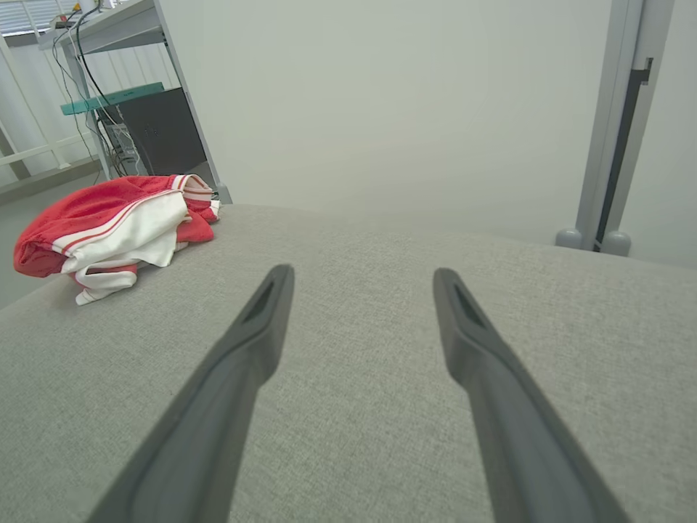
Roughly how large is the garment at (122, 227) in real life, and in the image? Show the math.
True size ≈ 23.6 cm
Edges: (36, 277), (204, 182)
Apparent size = √((204 - 36)² + (277 - 182)²) = 193 px
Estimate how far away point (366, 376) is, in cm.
23.2
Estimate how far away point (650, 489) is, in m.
0.156
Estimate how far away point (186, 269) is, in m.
0.397
